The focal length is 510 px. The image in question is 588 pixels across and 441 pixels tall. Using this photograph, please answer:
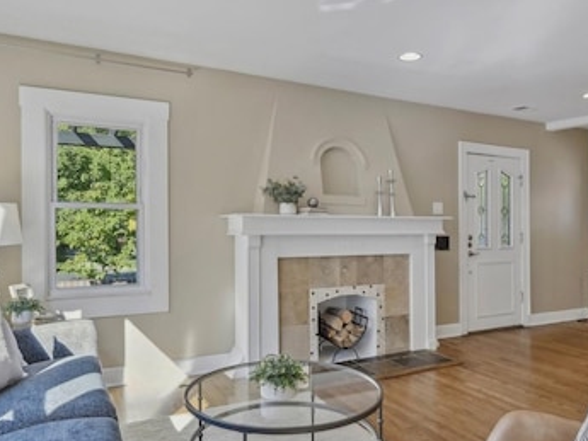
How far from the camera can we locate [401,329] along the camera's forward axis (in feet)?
15.6

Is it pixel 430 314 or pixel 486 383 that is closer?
pixel 486 383

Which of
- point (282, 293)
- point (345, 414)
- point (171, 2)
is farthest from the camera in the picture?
point (282, 293)

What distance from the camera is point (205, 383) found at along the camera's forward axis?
8.68ft

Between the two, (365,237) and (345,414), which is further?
(365,237)

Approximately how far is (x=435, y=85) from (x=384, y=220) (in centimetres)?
132

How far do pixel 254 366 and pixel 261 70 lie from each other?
250 centimetres

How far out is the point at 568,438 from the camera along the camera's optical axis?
5.49 feet

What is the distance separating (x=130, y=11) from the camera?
122 inches

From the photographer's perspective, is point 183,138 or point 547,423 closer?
point 547,423

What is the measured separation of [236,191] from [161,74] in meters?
1.09

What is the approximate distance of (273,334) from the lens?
165 inches

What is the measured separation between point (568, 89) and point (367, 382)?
358cm

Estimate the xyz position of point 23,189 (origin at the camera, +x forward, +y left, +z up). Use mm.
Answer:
(3606, 1861, 212)

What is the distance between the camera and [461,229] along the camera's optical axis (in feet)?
18.1

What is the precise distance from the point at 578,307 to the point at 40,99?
6.35 m

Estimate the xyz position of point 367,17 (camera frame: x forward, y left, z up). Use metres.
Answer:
(3.10, -0.46, 1.25)

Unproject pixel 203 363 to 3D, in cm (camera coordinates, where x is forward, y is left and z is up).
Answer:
(412, 72, -115)

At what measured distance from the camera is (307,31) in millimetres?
3330

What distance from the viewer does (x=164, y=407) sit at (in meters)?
3.37

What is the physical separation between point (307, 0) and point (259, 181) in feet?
5.85

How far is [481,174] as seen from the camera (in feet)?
18.7

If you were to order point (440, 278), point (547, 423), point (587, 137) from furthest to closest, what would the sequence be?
1. point (587, 137)
2. point (440, 278)
3. point (547, 423)
